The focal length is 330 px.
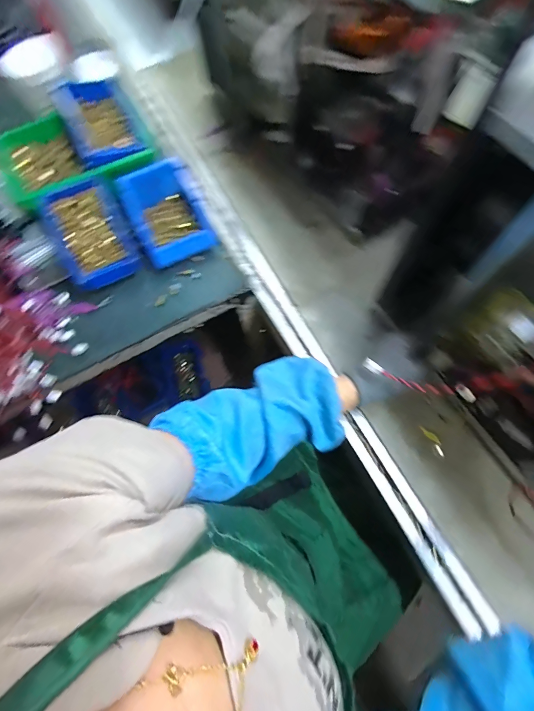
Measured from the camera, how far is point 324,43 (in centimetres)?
42.6

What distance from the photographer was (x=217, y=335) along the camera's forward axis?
93.5 cm

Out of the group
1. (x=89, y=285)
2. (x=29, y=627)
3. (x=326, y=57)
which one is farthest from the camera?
(x=89, y=285)

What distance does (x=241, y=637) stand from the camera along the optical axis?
0.691 feet

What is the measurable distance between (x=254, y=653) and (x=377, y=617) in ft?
1.208

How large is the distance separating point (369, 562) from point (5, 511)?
0.535m

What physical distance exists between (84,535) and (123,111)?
69.7cm

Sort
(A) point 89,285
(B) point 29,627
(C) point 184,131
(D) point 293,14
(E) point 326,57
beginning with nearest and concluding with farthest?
(B) point 29,627 → (D) point 293,14 → (E) point 326,57 → (A) point 89,285 → (C) point 184,131

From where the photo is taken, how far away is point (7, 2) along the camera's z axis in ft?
2.638

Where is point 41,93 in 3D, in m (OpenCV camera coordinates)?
(-0.405, -0.471, 0.591)

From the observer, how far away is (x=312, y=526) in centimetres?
48.9

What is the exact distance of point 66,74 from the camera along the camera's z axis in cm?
56.5

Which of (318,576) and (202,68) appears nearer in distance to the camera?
(318,576)

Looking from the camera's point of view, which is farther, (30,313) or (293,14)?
(30,313)

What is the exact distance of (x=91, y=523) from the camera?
0.189 m

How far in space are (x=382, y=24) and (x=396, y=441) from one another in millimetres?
544

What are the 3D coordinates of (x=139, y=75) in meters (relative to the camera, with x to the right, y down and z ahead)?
(-0.290, -0.637, 0.747)

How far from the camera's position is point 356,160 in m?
0.539

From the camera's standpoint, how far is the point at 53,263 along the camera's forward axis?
1.854 feet

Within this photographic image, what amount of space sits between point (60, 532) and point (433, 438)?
40.5 centimetres

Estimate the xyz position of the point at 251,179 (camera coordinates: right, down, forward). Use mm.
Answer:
(-30, -341, 636)

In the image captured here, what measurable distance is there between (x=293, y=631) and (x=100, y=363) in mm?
440

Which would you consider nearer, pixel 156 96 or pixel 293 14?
pixel 293 14
